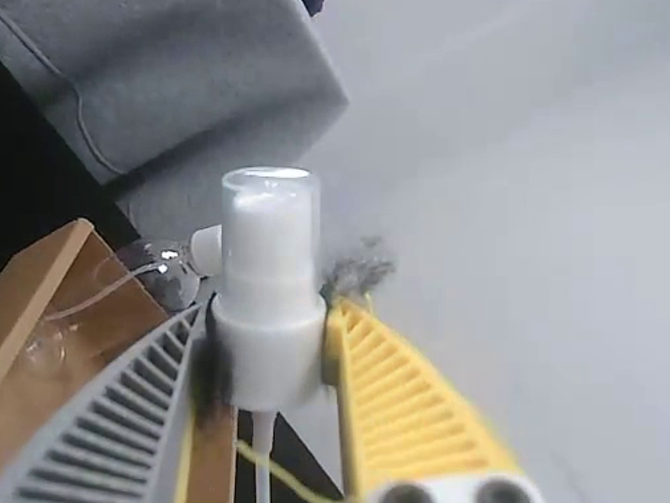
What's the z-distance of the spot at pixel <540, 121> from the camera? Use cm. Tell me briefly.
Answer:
Roughly 114.1 cm from the viewpoint.
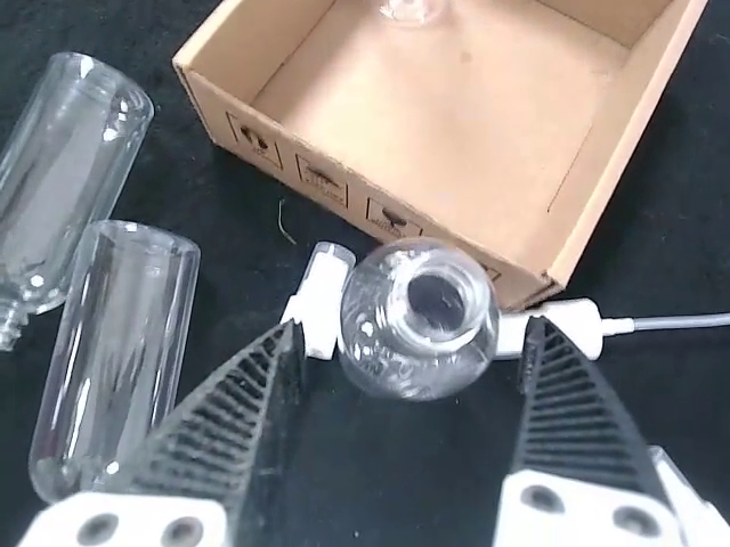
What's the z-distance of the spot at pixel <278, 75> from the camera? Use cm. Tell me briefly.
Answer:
Roughly 24.2 cm from the viewpoint.
